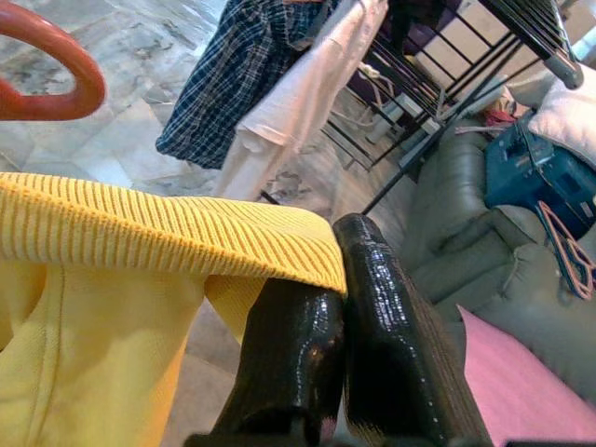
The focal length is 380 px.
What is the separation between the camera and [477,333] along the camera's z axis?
0.76m

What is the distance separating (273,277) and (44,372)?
0.291 ft

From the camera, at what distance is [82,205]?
0.06 m

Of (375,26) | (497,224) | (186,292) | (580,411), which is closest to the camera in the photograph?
(186,292)

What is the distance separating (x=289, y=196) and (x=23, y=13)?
4.139 feet

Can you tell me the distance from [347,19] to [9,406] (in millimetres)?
583

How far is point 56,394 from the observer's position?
0.371 feet

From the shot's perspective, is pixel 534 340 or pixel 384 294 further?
pixel 534 340

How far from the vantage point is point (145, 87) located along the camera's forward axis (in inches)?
50.31

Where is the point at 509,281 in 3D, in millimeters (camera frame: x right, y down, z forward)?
(473, 137, 842)

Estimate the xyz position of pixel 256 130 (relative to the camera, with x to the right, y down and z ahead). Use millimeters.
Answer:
(-62, -131, 550)

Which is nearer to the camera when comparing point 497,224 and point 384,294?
point 384,294

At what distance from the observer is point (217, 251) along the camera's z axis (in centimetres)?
6.1

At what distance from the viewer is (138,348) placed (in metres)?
0.11

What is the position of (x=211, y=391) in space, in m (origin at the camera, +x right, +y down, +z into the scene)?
(-0.193, 0.378, 0.828)

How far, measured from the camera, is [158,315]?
10.1 centimetres

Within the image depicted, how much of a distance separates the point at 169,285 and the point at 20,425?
0.07 meters

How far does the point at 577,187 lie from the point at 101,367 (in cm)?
121.2

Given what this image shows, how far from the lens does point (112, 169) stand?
1006mm

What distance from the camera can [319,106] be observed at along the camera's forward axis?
2.004ft

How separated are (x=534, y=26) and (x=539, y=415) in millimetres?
691

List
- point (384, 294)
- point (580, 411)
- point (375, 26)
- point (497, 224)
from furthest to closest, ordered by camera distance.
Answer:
point (497, 224) > point (580, 411) > point (375, 26) > point (384, 294)

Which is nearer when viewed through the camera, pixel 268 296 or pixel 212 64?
pixel 268 296
